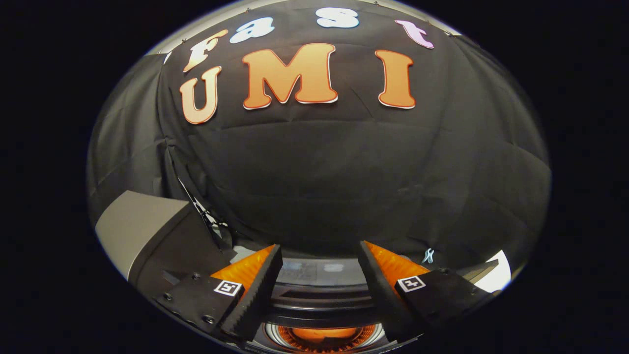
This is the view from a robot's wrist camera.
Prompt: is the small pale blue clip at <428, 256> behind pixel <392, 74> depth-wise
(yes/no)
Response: yes

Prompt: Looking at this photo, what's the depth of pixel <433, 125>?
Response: 52.5 cm, roughly.

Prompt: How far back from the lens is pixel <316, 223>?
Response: Around 81.2 cm.

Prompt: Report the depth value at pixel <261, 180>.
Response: Looks like 71.1 cm.

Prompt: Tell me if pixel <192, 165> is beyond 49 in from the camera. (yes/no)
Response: no

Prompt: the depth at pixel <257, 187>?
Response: Pixel <257, 187> sits about 73.2 cm away.

